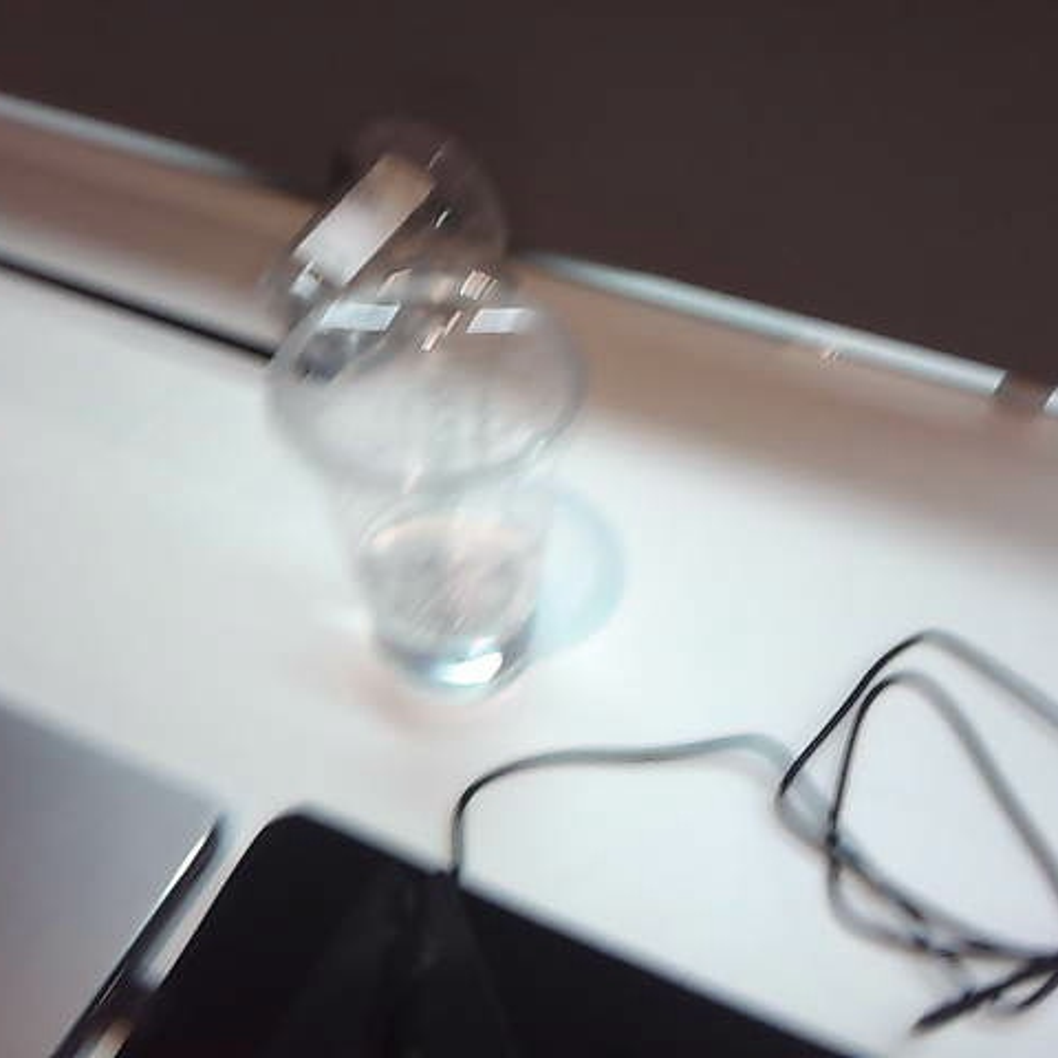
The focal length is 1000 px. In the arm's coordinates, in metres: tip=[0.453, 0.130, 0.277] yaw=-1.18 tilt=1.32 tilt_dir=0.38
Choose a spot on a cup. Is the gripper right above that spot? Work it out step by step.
Cup: at (428, 386)
Spot straight below the gripper: below the picture
Gap right in the picture ≈ -0.018 m
Gap up in the picture ≈ 0.196 m
Picture right, in the arm's axes = (cos(yaw), sin(yaw)) = (cos(-1.18), sin(-1.18)) = (0.381, -0.925)
Picture up, in the arm's axes = (-sin(yaw), cos(yaw)) = (0.925, 0.381)
Move = gap right × picture right + gap up × picture up = -0.018 × (0.381, -0.925) + 0.196 × (0.925, 0.381) = (0.174, 0.091) m
Goal = tip + move = (0.453, 0.130) + (0.174, 0.091) = (0.627, 0.221) m
Distance to move = √(0.174² + 0.091²) = 0.196 m
Lined up (within 0.02 m)? 0.196 ≥ 0.02, so no
